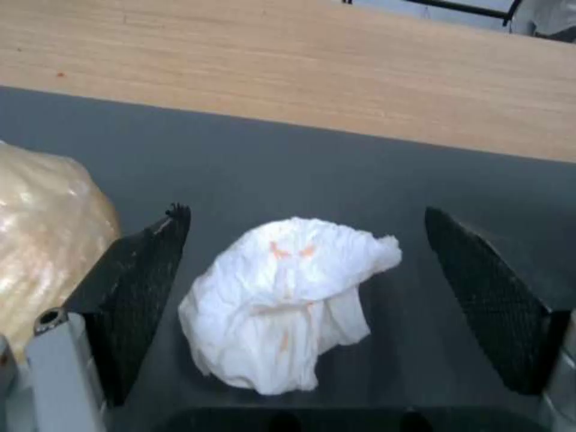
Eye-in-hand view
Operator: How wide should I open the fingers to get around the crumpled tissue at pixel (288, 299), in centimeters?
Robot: 6.1
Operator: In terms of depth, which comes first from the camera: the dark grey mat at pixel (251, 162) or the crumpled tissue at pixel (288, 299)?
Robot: crumpled tissue
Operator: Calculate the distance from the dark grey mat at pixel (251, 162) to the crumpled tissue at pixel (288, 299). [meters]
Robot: 0.102
